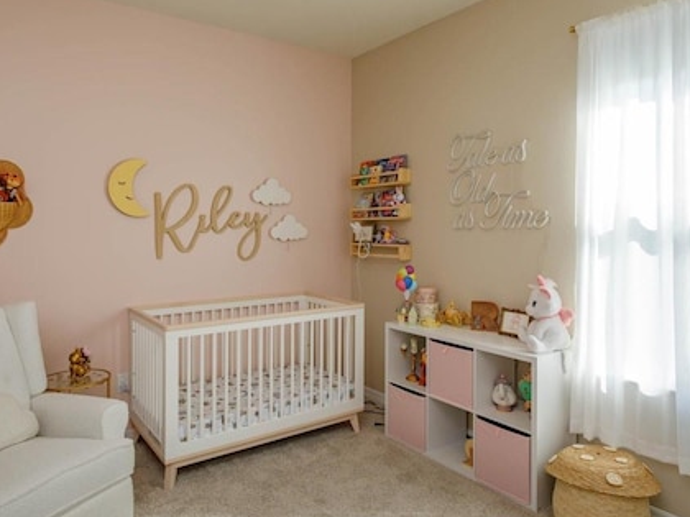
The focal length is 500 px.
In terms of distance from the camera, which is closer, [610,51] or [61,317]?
[610,51]

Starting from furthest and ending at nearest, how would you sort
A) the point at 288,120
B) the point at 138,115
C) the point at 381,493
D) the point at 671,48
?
the point at 288,120 > the point at 138,115 > the point at 381,493 > the point at 671,48

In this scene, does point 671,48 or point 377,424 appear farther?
point 377,424

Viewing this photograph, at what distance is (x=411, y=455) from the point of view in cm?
288

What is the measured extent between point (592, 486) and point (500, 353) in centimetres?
65

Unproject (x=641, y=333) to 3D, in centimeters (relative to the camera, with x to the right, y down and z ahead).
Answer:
(126, 32, 220)

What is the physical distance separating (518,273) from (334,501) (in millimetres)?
1486

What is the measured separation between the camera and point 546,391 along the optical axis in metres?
2.38

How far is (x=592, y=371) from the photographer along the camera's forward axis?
2345 millimetres

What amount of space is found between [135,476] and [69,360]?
2.41ft

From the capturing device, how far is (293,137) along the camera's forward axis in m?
3.64

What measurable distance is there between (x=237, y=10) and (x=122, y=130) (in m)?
1.01

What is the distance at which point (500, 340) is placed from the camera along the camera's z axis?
8.67ft

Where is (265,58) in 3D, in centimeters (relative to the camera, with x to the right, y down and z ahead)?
(-56, -141, 346)

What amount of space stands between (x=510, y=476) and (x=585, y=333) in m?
0.76

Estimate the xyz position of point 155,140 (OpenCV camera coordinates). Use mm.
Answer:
(-1175, -734, 3033)

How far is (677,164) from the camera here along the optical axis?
204cm

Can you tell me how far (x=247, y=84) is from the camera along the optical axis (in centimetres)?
340

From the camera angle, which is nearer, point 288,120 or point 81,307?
point 81,307

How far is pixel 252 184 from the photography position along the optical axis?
3.45 m

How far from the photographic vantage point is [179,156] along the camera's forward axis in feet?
10.3

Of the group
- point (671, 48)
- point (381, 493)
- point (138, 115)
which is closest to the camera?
point (671, 48)

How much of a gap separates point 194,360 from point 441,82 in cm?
238
